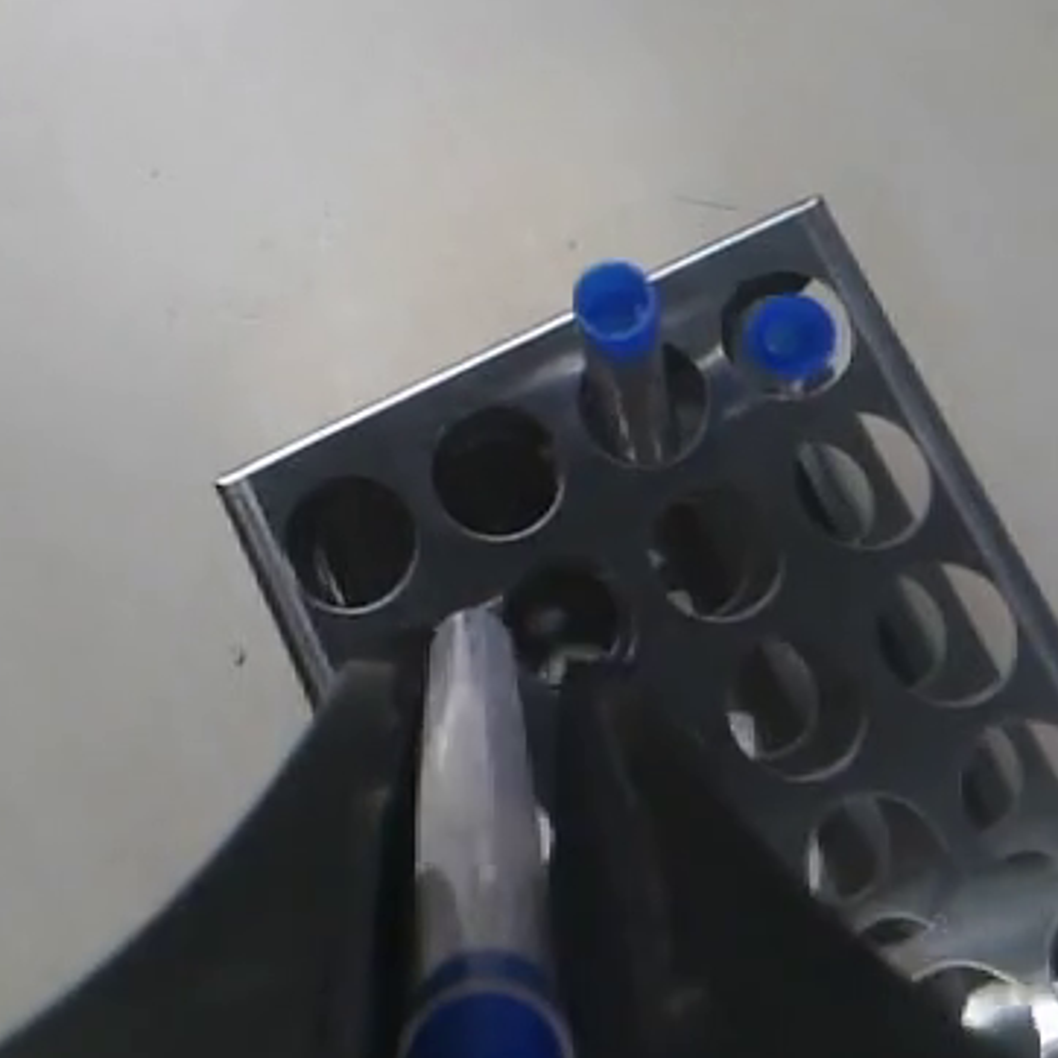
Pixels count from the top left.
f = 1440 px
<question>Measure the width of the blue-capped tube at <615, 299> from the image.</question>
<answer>1.1 cm.</answer>
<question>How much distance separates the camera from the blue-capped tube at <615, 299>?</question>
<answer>19.4 cm.</answer>
